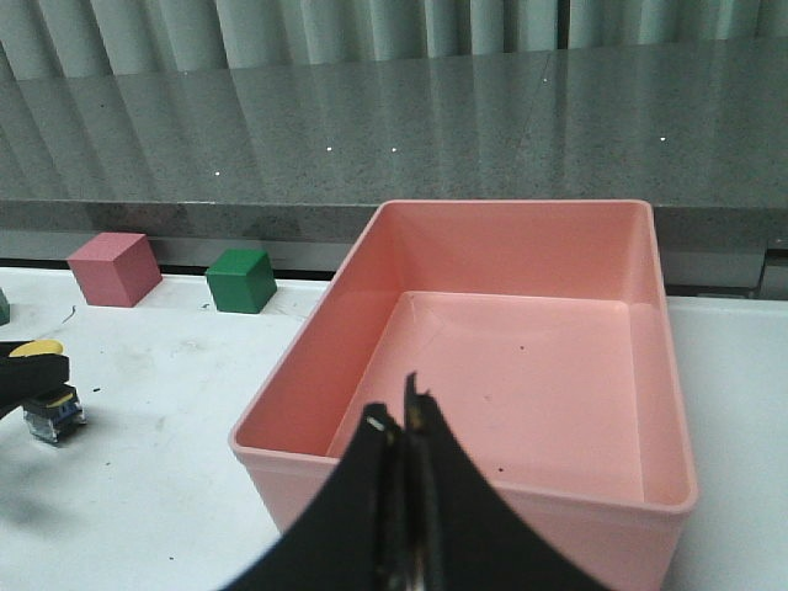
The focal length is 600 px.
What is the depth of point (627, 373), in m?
0.488
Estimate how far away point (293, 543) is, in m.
0.071
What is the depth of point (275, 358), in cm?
56.5
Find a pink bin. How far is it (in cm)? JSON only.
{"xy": [523, 308], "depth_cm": 57.5}
